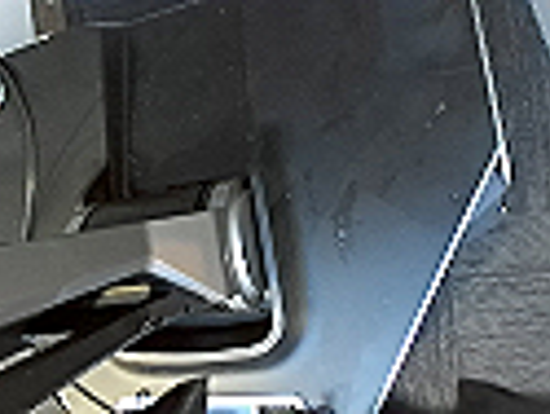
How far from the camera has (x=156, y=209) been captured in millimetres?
361

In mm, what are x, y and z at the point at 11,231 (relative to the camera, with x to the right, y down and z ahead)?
(-352, 32, 506)

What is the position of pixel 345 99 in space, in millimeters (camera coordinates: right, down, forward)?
(73, -111, 398)

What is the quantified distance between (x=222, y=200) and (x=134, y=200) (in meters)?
0.105

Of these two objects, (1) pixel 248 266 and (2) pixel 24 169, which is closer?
(1) pixel 248 266

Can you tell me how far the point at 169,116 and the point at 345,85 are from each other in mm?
225

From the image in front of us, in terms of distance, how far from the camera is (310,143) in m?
0.405

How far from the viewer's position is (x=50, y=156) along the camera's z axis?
497mm

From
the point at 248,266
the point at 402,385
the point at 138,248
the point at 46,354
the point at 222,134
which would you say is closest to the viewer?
the point at 46,354

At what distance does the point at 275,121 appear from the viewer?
418 mm

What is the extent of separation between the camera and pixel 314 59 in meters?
0.409

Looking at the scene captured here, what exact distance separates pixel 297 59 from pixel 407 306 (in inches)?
10.96

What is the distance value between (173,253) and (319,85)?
9.56 inches

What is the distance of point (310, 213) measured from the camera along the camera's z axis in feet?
1.316

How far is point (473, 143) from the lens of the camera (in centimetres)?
36.5

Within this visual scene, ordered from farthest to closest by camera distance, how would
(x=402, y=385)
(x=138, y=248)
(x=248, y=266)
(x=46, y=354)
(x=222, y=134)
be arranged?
1. (x=402, y=385)
2. (x=222, y=134)
3. (x=248, y=266)
4. (x=138, y=248)
5. (x=46, y=354)

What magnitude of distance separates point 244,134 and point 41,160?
0.275m

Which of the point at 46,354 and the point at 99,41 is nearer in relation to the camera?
the point at 46,354

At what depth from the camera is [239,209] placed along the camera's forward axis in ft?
1.146

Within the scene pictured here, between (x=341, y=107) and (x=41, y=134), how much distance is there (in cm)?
39.0

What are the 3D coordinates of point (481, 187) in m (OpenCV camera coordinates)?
(0.194, -0.019, 0.362)

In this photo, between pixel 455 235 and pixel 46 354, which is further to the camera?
pixel 455 235

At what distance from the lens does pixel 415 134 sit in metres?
0.378
